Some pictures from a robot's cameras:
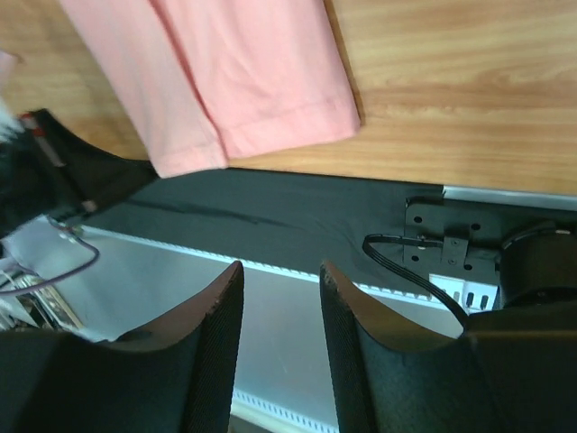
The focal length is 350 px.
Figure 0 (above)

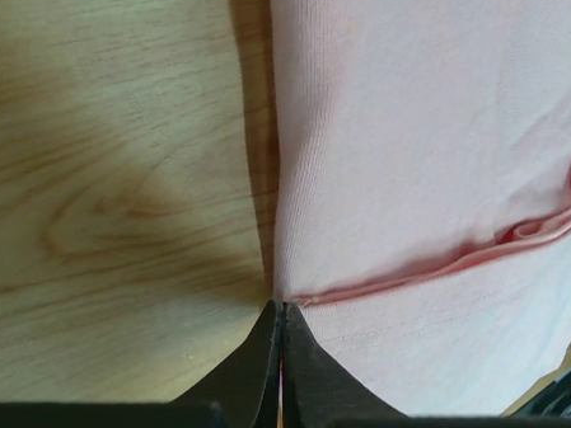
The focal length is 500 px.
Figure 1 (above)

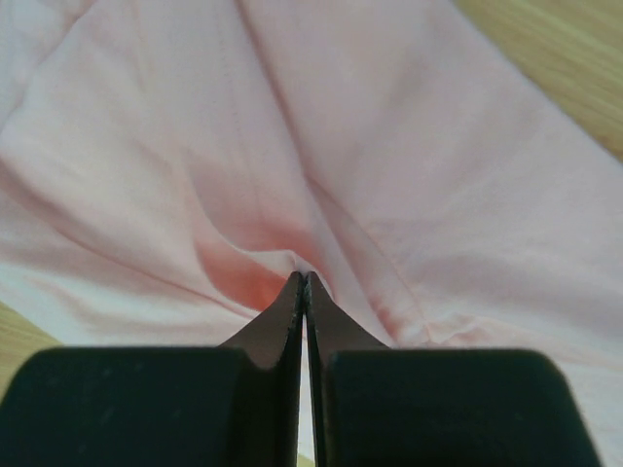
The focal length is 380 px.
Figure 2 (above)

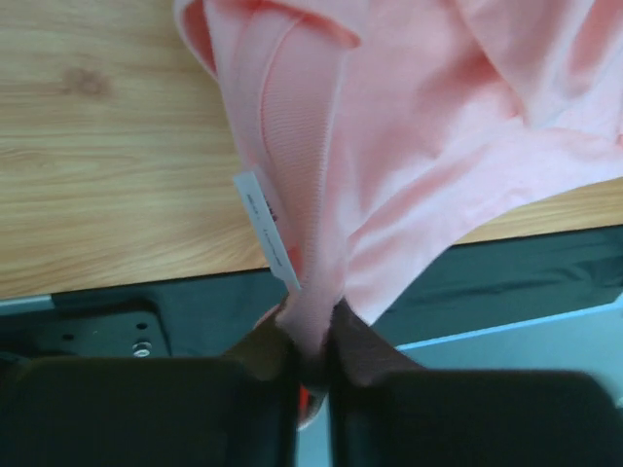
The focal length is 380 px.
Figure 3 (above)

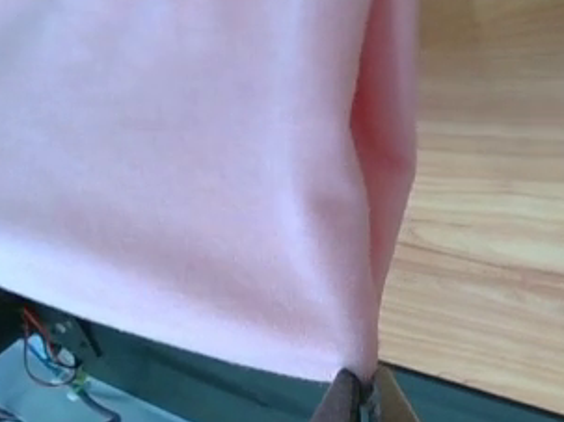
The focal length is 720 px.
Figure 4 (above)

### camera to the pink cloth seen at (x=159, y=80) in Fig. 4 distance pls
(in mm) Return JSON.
{"answer_mm": 217}

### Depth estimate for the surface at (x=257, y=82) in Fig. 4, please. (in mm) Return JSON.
{"answer_mm": 194}

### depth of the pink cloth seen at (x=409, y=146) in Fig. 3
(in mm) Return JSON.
{"answer_mm": 175}

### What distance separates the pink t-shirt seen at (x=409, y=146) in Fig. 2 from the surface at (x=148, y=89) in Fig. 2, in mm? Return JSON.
{"answer_mm": 108}

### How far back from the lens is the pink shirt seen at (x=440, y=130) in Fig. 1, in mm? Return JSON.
{"answer_mm": 142}

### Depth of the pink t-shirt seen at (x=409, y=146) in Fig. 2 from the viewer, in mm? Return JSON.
{"answer_mm": 158}

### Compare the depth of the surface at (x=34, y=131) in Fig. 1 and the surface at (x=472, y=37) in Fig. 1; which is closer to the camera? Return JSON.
{"answer": "surface at (x=34, y=131) in Fig. 1"}

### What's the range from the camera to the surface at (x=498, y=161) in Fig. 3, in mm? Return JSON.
{"answer_mm": 209}

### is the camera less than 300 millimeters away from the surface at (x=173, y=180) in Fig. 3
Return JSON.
{"answer": true}

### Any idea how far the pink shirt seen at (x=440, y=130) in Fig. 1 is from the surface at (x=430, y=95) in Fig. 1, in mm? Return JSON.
{"answer_mm": 13}

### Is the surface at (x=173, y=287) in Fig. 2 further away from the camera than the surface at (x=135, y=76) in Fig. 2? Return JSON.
{"answer": true}

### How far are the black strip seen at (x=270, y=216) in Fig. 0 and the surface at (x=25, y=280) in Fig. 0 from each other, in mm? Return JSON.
{"answer_mm": 746}

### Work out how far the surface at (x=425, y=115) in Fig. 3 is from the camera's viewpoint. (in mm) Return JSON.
{"answer_mm": 174}

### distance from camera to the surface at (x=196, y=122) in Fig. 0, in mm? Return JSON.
{"answer_mm": 327}

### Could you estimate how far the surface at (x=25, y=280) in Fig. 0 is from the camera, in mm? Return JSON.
{"answer_mm": 795}

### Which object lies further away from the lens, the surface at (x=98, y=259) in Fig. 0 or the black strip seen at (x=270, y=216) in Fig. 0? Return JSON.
{"answer": "surface at (x=98, y=259) in Fig. 0"}

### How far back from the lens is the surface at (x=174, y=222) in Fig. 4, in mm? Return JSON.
{"answer_mm": 206}

